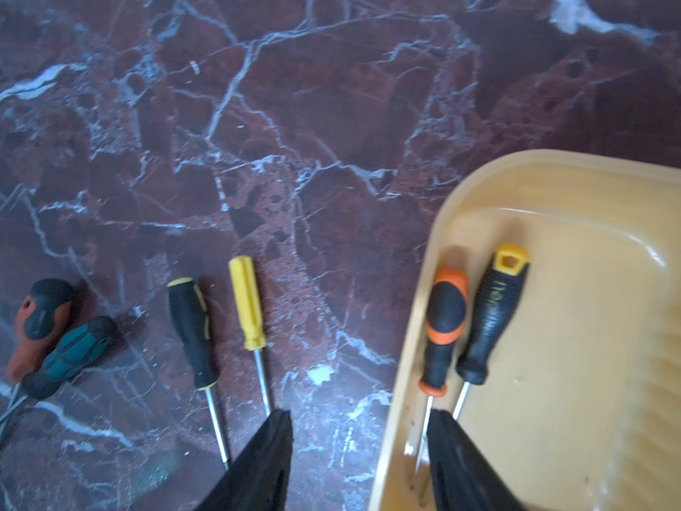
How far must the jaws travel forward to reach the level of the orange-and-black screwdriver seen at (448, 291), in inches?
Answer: 3.6 inches
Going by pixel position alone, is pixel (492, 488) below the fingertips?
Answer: yes
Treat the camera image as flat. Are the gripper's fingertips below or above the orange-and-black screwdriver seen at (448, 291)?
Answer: below
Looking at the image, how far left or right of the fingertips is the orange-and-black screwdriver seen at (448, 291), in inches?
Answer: 2.2 inches to the right
